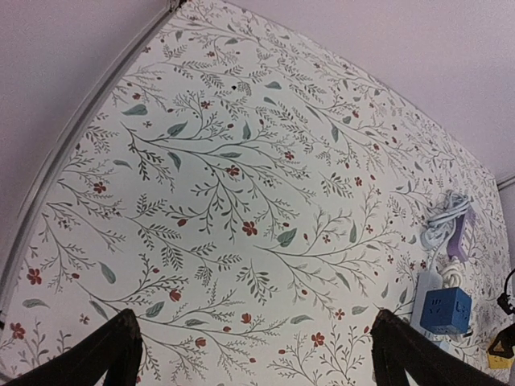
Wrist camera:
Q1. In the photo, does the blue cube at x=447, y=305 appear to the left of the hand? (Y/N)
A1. N

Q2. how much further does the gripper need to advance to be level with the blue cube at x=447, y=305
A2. 0.142 m

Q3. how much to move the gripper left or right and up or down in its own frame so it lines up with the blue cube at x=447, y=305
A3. right 0.274 m, down 0.192 m

